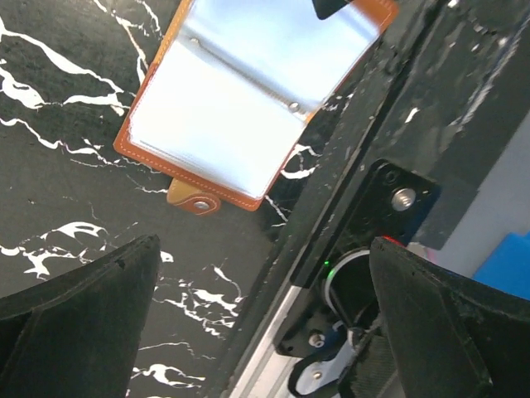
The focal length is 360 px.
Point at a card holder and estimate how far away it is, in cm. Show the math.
Position in the image: (252, 64)
Endpoints: (172, 23), (307, 121)
Apparent span = sqrt((307 - 172)**2 + (121 - 23)**2) = 167 px
Real span ~ 9.9 cm
Distance = focal length * real span / apparent span = 360 * 9.9 / 167 = 21.3 cm
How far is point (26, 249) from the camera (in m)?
0.23
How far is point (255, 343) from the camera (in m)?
0.33
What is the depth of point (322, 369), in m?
0.33
